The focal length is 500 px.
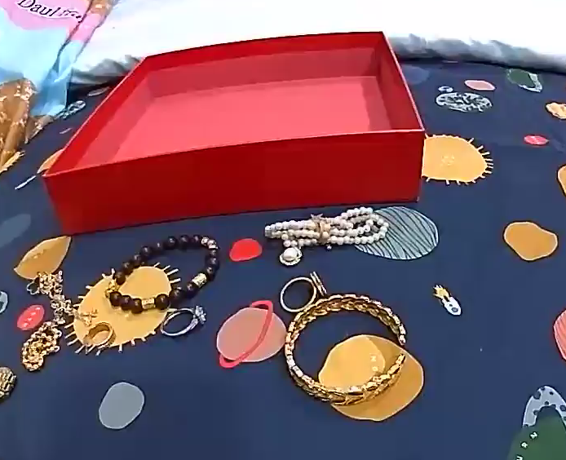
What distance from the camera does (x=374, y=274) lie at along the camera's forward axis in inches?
10.54

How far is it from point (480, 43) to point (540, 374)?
0.43 meters

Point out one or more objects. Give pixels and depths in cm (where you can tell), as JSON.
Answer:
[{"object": "gold bangle", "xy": [344, 351]}, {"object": "red box", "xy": [240, 177], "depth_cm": 30.6}]

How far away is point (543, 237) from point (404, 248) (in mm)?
87

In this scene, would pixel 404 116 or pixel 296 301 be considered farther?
pixel 404 116

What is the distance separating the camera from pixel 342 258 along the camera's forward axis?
0.28 metres

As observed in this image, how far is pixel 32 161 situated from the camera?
1.532ft

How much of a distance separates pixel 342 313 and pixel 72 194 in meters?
0.19

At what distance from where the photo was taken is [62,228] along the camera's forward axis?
0.35m

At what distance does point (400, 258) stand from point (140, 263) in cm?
15.4

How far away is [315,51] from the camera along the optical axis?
48.9 cm

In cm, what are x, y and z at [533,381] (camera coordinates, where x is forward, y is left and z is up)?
(19.9, -11.2, -6.6)

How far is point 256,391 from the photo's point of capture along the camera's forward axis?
218 mm

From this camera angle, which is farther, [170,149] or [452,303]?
[170,149]

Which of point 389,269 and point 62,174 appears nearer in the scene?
point 389,269

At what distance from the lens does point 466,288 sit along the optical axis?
0.25 m

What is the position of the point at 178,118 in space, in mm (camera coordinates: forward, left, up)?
(466, 101, 106)

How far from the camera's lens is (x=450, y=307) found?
240 mm
